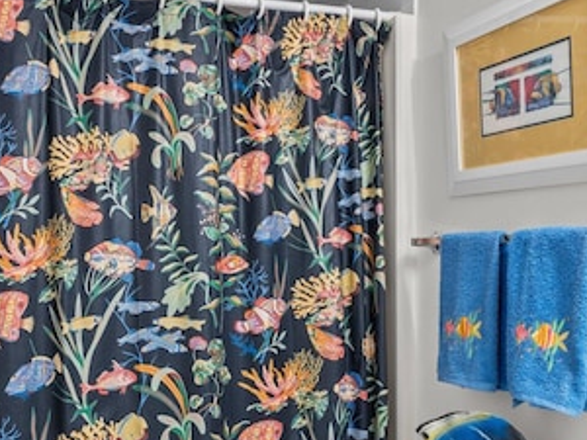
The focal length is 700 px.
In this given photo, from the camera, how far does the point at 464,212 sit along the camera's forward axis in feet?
6.51

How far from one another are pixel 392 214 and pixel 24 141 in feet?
3.64

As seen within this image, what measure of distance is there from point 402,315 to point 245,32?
3.19 feet

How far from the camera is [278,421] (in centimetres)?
200

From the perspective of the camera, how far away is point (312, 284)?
2070mm

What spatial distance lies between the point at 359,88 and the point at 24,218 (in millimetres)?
1061

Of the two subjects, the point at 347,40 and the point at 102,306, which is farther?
the point at 347,40

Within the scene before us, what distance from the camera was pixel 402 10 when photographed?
227cm

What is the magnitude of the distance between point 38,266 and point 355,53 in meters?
1.14

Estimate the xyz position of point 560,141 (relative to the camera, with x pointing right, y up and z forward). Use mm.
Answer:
(589, 171, 1657)

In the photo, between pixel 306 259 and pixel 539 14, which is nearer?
pixel 539 14

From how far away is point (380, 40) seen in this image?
2.24 metres

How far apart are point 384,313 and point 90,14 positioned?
1210 mm

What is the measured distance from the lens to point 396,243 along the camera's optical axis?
7.20ft

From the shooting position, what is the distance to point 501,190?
1.84 m

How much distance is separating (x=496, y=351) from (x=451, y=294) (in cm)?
21

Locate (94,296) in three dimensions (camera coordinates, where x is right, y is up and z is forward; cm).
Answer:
(-53, -20, 182)

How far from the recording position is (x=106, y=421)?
1806mm

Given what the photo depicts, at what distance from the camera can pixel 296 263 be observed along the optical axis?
2.06 m

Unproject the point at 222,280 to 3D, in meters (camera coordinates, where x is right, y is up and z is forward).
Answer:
(-0.21, -0.18, 1.99)
